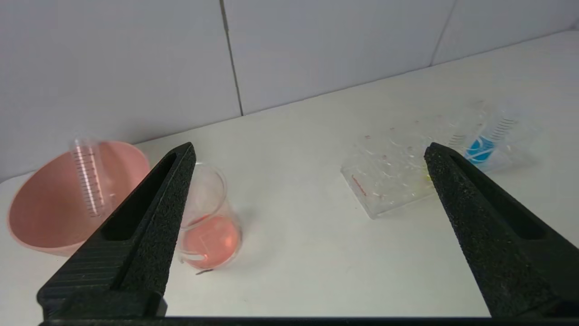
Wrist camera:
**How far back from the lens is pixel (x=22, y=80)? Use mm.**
351 mm

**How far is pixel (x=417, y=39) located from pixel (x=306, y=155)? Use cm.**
31.0 cm

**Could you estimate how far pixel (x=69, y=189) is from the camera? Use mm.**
375 mm

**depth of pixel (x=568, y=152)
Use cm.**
43.8 cm

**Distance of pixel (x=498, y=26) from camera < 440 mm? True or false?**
False

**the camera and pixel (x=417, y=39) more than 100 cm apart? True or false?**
False

